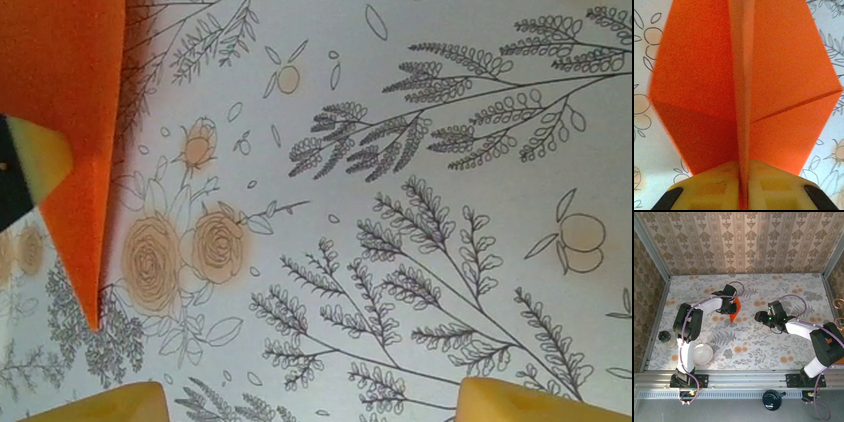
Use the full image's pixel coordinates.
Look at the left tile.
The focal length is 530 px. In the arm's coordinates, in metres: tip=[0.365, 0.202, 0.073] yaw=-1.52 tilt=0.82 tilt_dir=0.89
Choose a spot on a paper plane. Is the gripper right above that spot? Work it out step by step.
Paper plane: at (49, 17)
Where the gripper would land: (449, 351)
Offset right in the image ≈ -0.166 m
Offset up in the image ≈ 0.131 m
Image right, in the arm's axes = (cos(yaw), sin(yaw)) = (cos(-1.52), sin(-1.52)) = (0.051, -0.999)
Image up, in the arm's axes = (-sin(yaw), cos(yaw)) = (0.999, 0.051)
Move = offset right * image right + offset up * image up = -0.166 * (0.051, -0.999) + 0.131 * (0.999, 0.051) = (0.122, 0.173) m
Target = tip + move = (0.365, 0.202) + (0.122, 0.173) = (0.487, 0.375) m
Length of the move = sqrt(0.122^2 + 0.173^2) = 0.212 m
Lined up (within 0.02 m)? 0.212 >= 0.02, so no
